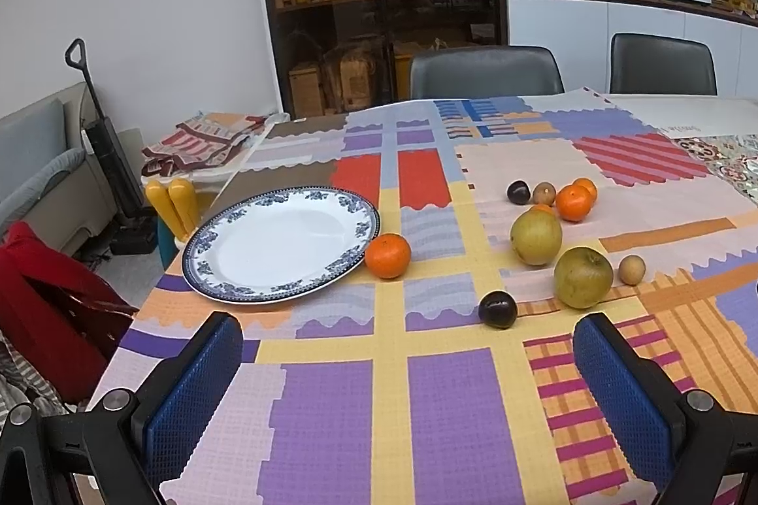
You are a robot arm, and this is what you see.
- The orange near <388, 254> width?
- About 40 millimetres
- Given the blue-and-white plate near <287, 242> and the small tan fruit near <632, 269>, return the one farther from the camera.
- The blue-and-white plate
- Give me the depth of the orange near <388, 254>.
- About 342 millimetres
